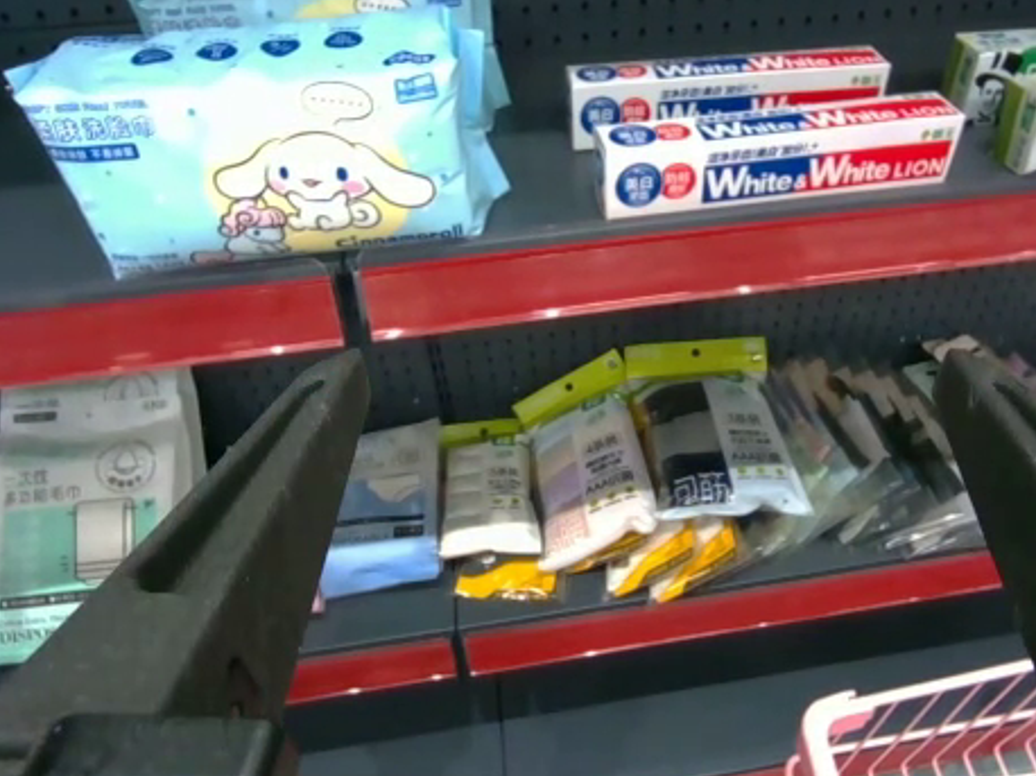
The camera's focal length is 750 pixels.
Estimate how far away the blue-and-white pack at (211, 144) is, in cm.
35.1
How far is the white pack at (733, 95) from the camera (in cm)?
48.7
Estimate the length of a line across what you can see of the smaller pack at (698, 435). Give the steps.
Actual span: about 12.8 cm
Edge pixels: (646, 448), (771, 417)
Span in the image = sqrt((771 - 646)^2 + (448 - 417)^2) = 129 px
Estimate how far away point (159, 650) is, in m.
0.07
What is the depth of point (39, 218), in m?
0.45
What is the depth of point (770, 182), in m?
0.42
